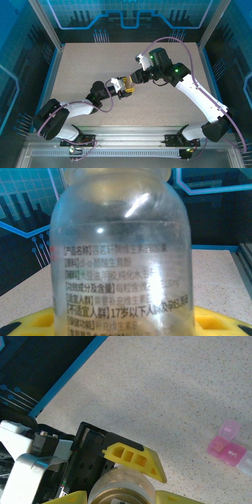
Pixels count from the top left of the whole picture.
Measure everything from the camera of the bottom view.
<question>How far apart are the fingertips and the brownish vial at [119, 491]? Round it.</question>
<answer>1 centimetre away.</answer>
